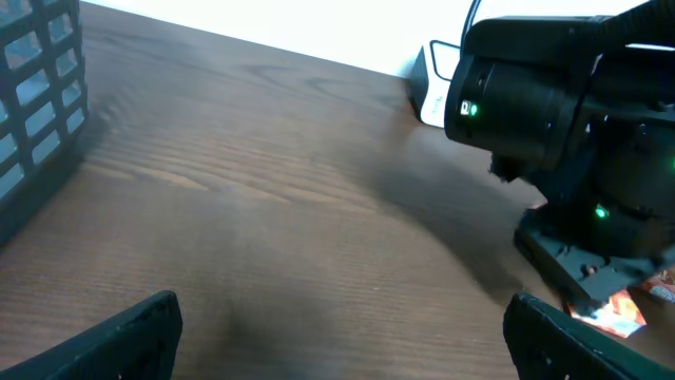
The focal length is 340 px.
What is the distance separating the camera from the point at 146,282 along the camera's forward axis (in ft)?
0.76

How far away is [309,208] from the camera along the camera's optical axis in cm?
32.3

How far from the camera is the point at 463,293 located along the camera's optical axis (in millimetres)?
298

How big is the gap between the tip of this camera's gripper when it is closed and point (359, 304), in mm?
178

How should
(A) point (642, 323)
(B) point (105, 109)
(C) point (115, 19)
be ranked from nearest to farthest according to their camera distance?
(A) point (642, 323)
(B) point (105, 109)
(C) point (115, 19)

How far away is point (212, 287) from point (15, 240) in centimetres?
13.4

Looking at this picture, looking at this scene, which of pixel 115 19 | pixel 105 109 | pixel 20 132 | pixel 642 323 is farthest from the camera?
pixel 115 19

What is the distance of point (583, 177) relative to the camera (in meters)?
0.19

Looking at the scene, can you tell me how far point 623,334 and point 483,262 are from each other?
13.4 cm

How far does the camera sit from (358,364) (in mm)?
231

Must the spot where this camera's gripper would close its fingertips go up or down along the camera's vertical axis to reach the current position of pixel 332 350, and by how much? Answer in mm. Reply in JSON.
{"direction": "down", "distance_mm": 75}

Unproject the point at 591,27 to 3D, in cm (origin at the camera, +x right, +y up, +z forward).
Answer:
(10.5, 6.8, 14.1)

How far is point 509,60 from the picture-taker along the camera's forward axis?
0.539 ft

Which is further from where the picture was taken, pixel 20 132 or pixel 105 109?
pixel 105 109

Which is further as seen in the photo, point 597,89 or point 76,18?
point 76,18

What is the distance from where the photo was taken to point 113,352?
0.07 m

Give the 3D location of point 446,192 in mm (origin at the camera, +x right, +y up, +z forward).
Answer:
(124, -2, 399)

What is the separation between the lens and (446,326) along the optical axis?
0.27 meters

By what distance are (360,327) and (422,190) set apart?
18.9cm

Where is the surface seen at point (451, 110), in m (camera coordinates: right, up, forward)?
(0.059, 0.042, 0.180)

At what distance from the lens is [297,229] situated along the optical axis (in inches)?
11.86

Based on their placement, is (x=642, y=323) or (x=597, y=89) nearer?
(x=597, y=89)

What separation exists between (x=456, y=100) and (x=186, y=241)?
21.6 cm

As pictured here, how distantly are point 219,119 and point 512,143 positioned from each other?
12.33 inches

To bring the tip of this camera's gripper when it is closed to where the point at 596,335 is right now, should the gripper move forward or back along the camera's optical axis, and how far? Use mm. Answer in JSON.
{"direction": "back", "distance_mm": 28}

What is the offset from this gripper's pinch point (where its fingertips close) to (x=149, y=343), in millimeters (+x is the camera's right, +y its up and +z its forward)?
(-47, -5, -10)

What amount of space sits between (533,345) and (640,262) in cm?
17.3
